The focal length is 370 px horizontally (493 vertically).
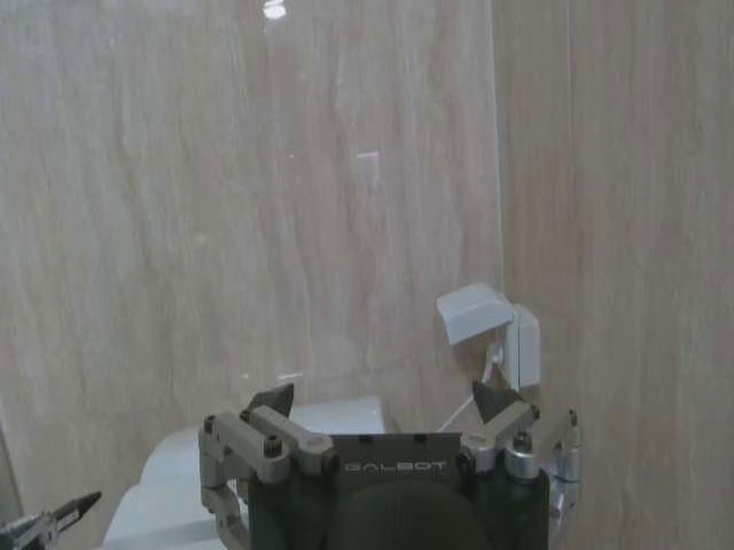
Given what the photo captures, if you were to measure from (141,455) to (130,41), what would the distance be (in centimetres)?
62.6

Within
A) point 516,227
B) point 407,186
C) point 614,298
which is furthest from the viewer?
point 407,186

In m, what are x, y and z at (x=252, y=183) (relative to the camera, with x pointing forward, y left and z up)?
(0.721, 0.224, 0.134)

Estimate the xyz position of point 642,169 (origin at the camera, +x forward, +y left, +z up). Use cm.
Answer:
(36.9, -27.4, 8.0)

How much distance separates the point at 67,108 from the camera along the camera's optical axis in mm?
702

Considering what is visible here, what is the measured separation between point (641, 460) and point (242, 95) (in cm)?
73.6

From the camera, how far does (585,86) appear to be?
0.449 metres

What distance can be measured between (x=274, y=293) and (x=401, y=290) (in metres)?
0.258

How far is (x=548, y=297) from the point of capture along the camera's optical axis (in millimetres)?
580

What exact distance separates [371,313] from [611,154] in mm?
471

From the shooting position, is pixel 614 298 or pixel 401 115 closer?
pixel 614 298

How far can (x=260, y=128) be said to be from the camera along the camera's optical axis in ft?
2.323

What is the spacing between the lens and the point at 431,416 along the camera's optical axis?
0.794 metres

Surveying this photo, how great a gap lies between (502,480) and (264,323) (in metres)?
0.678

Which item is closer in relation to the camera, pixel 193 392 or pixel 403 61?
pixel 403 61

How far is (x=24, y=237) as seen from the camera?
72.9 cm

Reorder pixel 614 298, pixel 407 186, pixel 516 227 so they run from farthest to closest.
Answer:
pixel 407 186, pixel 516 227, pixel 614 298

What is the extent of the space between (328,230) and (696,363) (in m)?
0.570

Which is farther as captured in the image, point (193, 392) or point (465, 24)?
point (193, 392)

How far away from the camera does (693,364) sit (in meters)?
0.329

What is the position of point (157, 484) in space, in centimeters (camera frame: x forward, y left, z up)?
(56.1, 32.0, -23.8)

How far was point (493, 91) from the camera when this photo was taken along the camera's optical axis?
2.348ft

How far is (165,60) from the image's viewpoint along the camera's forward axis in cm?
69.1
